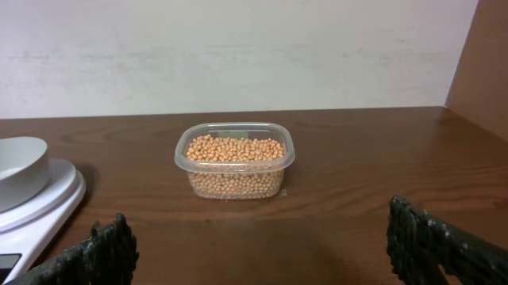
If every pixel's x were replaced by width minus x, which side would the scale seen at (32,221) land on, right or left?
[A] right [B] left
Answer:
[A] right
Measuring sideways from the scale seen at (32,221), which edge of the frame, left or right, could a ruler reach in the shortest distance?
[A] left [B] right
Answer:
[A] left
